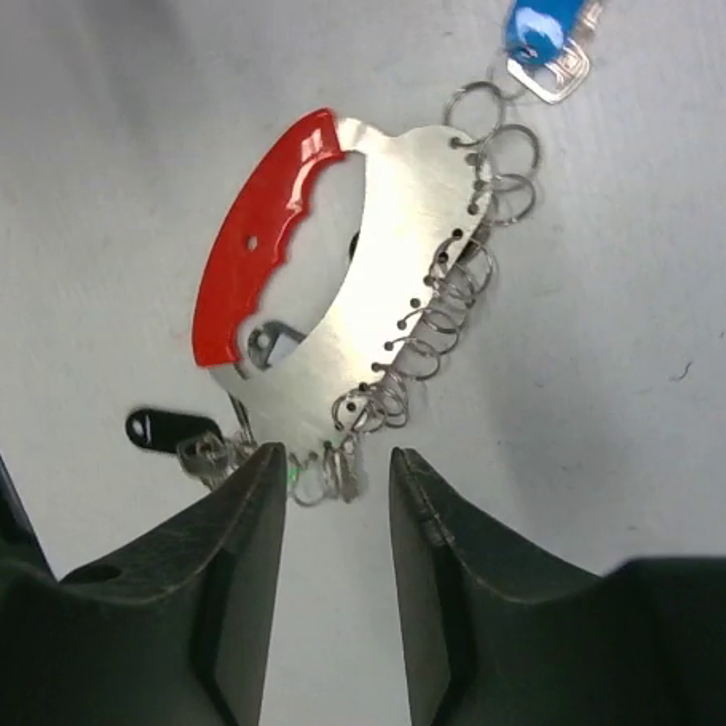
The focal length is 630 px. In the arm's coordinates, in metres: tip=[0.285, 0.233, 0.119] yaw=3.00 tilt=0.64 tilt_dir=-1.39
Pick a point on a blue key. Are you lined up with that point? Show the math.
Blue key: at (538, 27)
Spot straight below the gripper: (407, 353)
Error right in the image ≈ 0.043 m
Error up in the image ≈ 0.117 m
Image right, in the arm's axes = (cos(yaw), sin(yaw)) = (cos(3.00), sin(3.00)) = (-0.990, 0.141)
Image up, in the arm's axes = (-sin(yaw), cos(yaw)) = (-0.141, -0.990)
Move = error right · image right + error up · image up = 0.043 · (-0.990, 0.141) + 0.117 · (-0.141, -0.990) = (-0.059, -0.110) m
Goal = tip + move = (0.285, 0.233) + (-0.059, -0.110) = (0.226, 0.123) m
Length of the move = √((-0.059)² + (-0.110)²) = 0.125 m
Lined up (within 0.02 m)? 0.125 ≥ 0.02, so no
